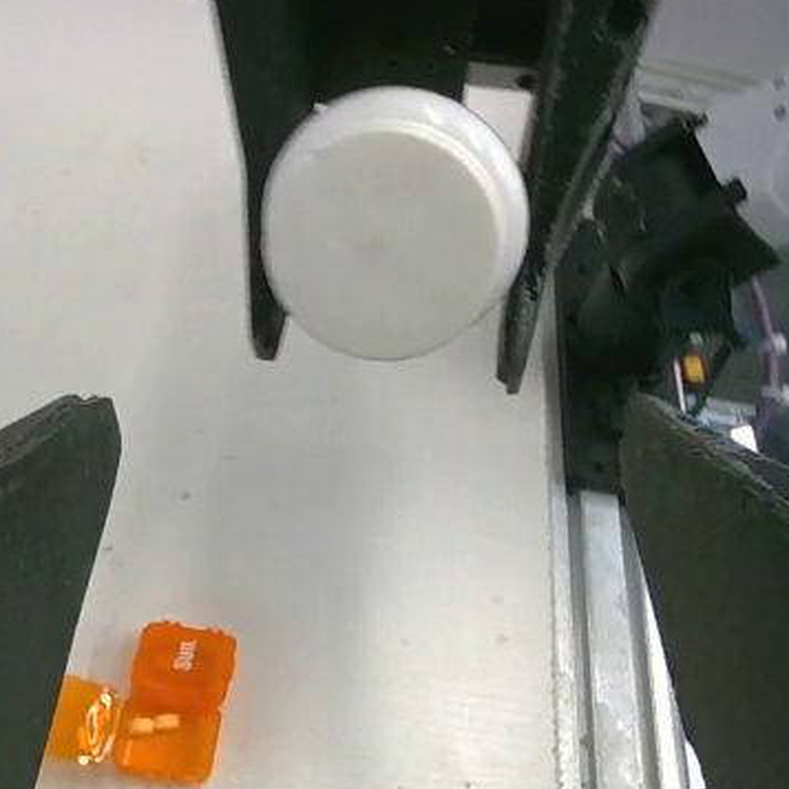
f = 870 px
Q1. how wide is the white cap, more than 20mm? (yes/no)
A1. Yes.

